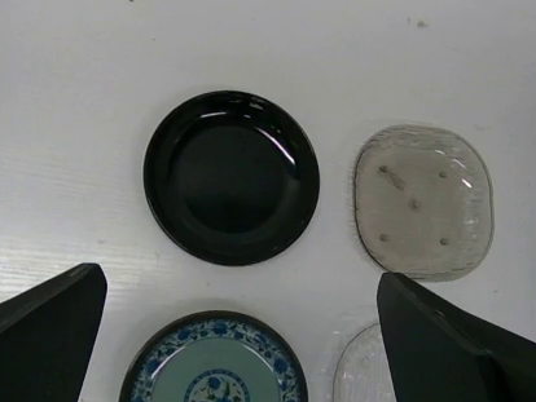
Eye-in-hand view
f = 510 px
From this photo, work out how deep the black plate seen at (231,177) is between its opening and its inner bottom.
1.4cm.

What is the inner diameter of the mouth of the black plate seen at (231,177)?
13.4cm.

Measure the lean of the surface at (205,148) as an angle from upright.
87 degrees.

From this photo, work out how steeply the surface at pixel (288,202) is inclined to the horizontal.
22 degrees.

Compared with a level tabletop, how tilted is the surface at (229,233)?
20 degrees.

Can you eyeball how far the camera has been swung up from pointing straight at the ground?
18 degrees.

